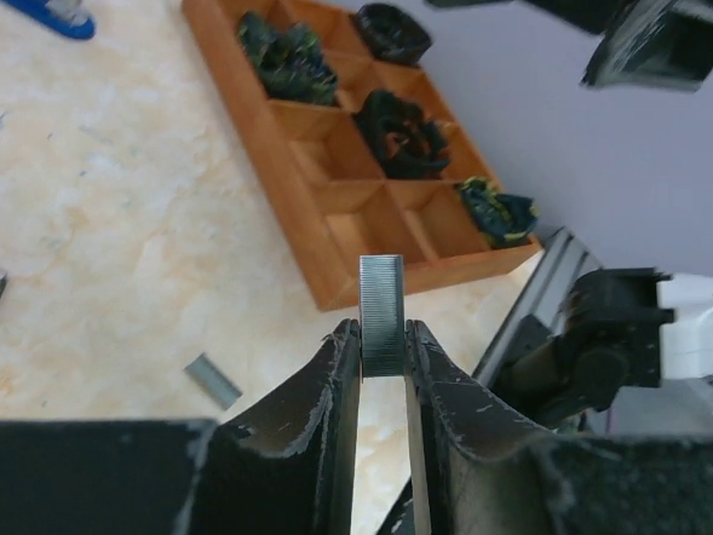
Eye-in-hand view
Input: I want to know how far the point at (35, 74) is from the camera. Reply in plain English.
Output: Looks like 38.6cm.
Input: Is the point at (335, 315) out past 17cm from the camera?
Output: Yes
Input: I'd like the distance from the camera to the point at (407, 476). Reply in plain English.
Output: Approximately 36.3cm.
Input: distance camera the point at (53, 111)
Reply in plain English.
Output: 37.6cm from the camera.
Input: Let me know the depth of the point at (410, 159). Reply in plain English.
Output: Approximately 47.0cm.
Input: What's the camera's distance to the point at (697, 310)? Reply in plain English.
Output: I'd say 33.8cm.
